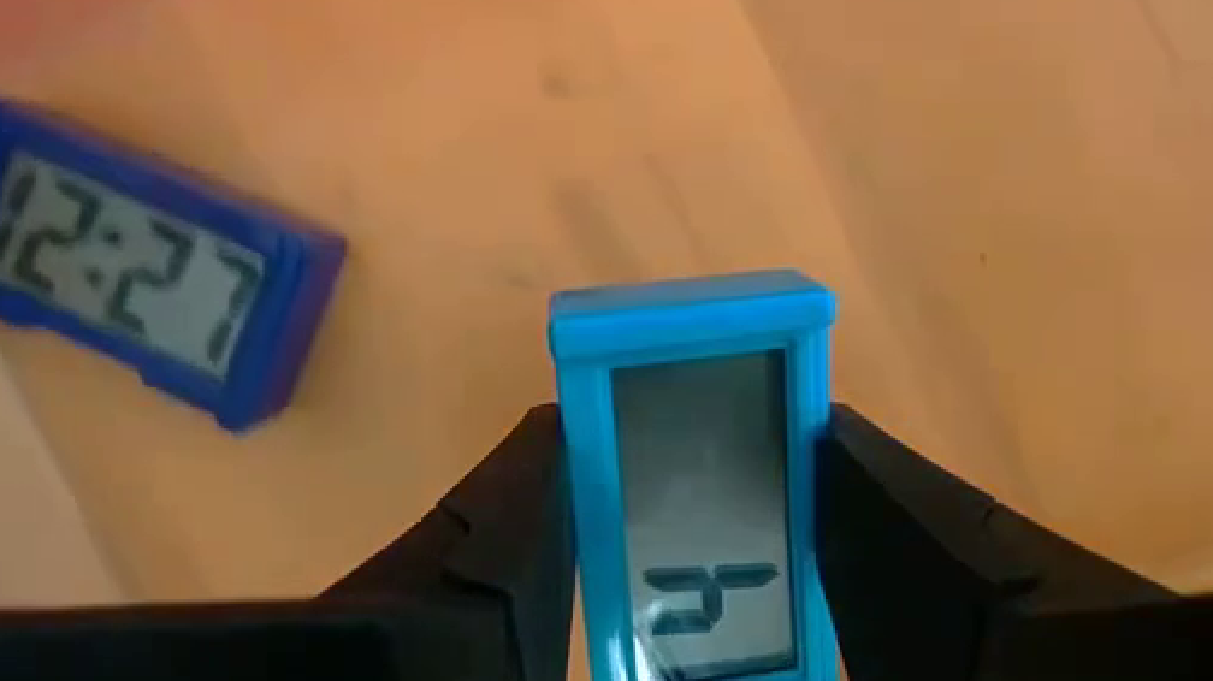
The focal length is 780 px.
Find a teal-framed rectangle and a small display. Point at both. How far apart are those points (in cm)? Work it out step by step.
Teal-framed rectangle: at (740, 314), depth ≈ 9.3 cm
Small display: at (696, 407), depth ≈ 9.8 cm
Difference across the image ≈ 1.3 cm
Depth difference = 9.8 - 9.3 = 0.5 cm
Distance = √(difference across the image² + depth difference²) = √(1.3² + 0.5²) = 1.4 cm
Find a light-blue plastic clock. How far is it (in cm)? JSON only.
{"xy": [691, 357], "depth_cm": 9.5}
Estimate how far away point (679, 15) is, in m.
0.131
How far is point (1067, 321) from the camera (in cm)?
13.2
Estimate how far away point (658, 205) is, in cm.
13.4
